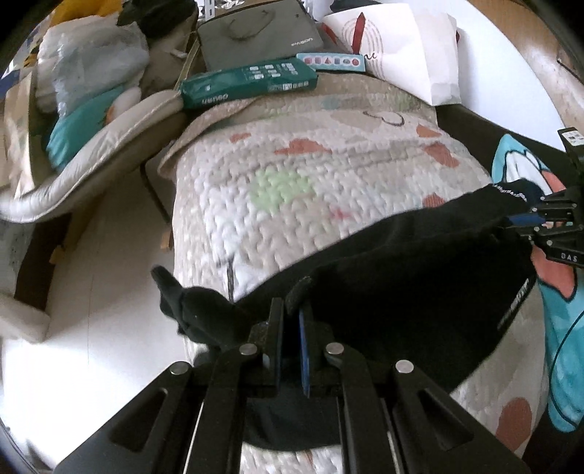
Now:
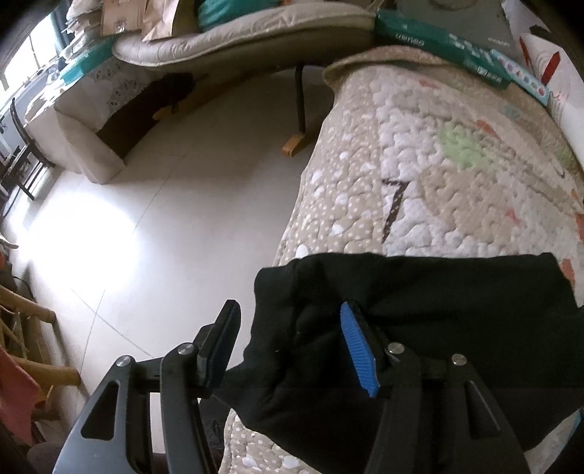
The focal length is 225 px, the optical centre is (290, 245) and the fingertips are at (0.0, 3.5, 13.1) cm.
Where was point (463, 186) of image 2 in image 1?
[278, 226]
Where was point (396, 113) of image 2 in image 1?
[213, 193]
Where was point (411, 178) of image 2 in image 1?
[234, 250]
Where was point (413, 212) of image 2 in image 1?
[244, 276]
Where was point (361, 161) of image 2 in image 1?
[200, 255]
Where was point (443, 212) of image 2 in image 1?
[265, 261]
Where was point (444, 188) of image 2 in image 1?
[262, 241]
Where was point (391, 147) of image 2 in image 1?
[215, 230]
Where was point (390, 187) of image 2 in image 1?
[222, 268]
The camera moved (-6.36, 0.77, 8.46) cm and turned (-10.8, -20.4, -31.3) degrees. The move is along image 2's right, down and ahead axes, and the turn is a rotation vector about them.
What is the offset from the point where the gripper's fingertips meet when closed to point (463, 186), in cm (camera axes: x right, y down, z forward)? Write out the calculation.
Same point in image 1: (278, 226)
Lens distortion: too large to triangulate
Depth ≈ 16.2 cm
Right of the camera ≈ 16.4 cm
Down from the camera ≈ -5.7 cm
From the fingertips = (right, down, depth) − fingertips = (16.4, -5.7, 16.2) − (0.0, 3.5, 13.1) = (16.4, -9.2, 3.1) cm
Between the fingers? no
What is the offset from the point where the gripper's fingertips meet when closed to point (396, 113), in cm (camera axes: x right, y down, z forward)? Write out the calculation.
Same point in image 1: (213, 193)
Lens distortion: too large to triangulate
Depth ≈ 21.5 cm
Right of the camera ≈ 12.7 cm
Down from the camera ≈ -15.9 cm
From the fingertips = (right, down, depth) − fingertips = (12.7, -15.9, 21.5) − (0.0, 3.5, 13.1) = (12.7, -19.4, 8.4) cm
Between the fingers? no
